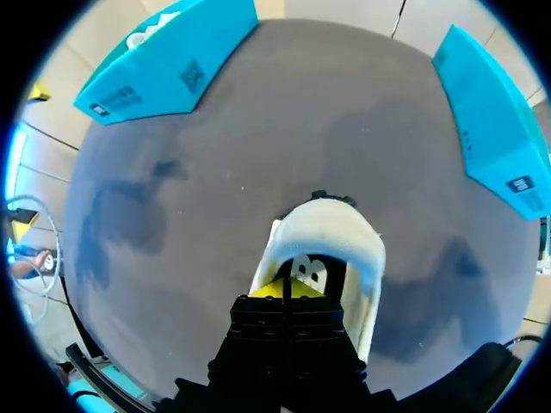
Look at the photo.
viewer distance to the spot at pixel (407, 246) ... 16.2 centimeters
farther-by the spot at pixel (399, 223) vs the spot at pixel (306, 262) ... 3.8 centimeters
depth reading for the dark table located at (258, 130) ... 19.3 centimeters
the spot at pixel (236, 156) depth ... 19.1 centimeters
